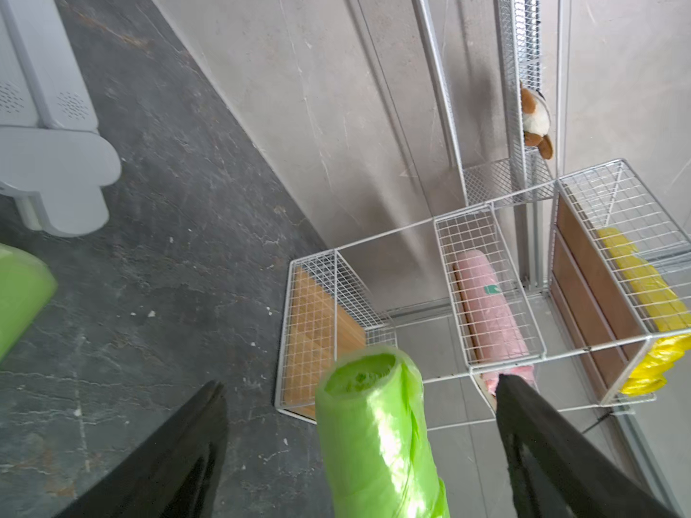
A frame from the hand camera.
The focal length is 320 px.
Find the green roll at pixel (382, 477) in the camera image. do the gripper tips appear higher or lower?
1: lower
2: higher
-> 2
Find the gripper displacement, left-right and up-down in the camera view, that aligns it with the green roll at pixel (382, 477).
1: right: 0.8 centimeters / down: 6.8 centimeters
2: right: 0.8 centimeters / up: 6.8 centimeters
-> 1
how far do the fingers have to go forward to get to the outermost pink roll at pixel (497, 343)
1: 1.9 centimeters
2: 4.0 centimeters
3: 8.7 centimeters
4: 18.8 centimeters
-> 4
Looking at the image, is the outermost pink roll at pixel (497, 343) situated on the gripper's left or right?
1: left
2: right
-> 2
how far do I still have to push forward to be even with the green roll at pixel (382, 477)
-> 1.4 centimeters
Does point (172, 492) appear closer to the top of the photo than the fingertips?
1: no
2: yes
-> 1
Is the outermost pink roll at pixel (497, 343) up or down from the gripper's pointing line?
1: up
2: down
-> 2
